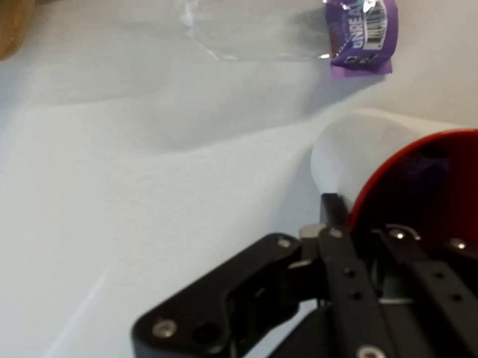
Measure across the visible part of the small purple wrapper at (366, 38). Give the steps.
True size ~ 4.1 cm
Edges: (330, 38), (397, 38)
Apparent size = 397 - 330 = 67 px
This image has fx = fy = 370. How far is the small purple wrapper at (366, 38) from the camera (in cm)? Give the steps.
Distance = focal length * true size / apparent size = 370 * 4.1 / 67 = 22.6 cm
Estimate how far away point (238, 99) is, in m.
0.244
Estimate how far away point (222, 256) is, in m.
0.272
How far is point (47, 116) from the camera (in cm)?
23.8
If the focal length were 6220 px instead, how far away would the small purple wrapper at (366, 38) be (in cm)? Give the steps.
Distance = focal length * true size / apparent size = 6220 * 4.1 / 67 = 380.6 cm
